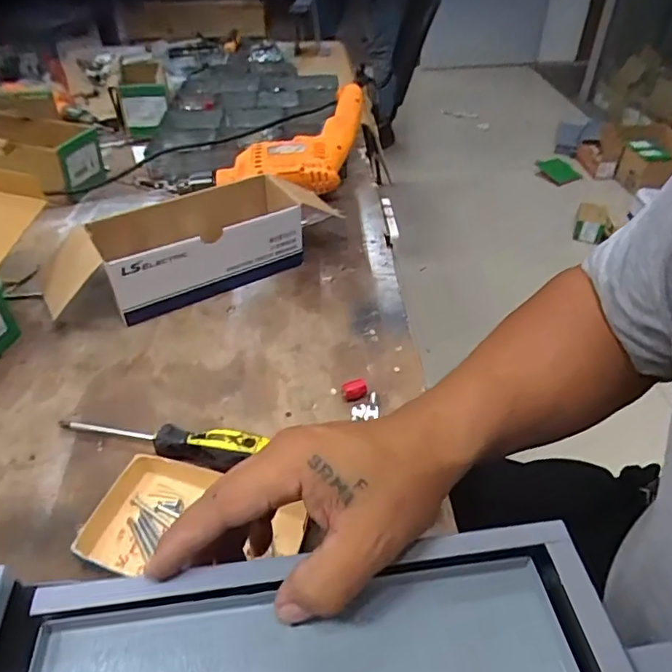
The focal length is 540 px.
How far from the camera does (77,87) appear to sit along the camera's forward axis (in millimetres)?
1128

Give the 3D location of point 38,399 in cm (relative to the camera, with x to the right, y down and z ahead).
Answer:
(-27.4, 5.8, 49.7)

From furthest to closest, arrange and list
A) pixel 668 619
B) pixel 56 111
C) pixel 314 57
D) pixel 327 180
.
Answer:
pixel 314 57 > pixel 56 111 > pixel 327 180 > pixel 668 619

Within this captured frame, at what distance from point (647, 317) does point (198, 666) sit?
1.076 feet

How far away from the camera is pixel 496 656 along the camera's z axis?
26.1 centimetres

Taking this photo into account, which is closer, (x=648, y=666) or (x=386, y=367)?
(x=648, y=666)

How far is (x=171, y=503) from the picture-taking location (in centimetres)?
41.5

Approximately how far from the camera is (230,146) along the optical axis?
82.8cm

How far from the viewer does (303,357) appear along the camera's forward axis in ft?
1.776

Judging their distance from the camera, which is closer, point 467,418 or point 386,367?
point 467,418

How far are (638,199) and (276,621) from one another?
2188 millimetres

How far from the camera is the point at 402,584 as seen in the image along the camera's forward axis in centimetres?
28.8

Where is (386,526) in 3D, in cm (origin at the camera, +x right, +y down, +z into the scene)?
(2.4, 9.1, 26.4)

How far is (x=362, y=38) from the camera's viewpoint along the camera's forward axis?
205.3 centimetres

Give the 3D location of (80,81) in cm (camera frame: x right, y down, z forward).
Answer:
(-54.3, -54.2, 113.6)

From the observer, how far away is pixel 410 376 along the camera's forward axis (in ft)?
1.703

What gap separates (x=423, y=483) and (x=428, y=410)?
0.046 m

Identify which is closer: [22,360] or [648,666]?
[648,666]

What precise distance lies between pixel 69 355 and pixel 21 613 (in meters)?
0.307

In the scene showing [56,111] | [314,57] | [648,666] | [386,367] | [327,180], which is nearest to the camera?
[648,666]

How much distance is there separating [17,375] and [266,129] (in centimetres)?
54.2

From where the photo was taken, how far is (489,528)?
29.4 centimetres

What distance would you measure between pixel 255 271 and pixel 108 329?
0.565 feet
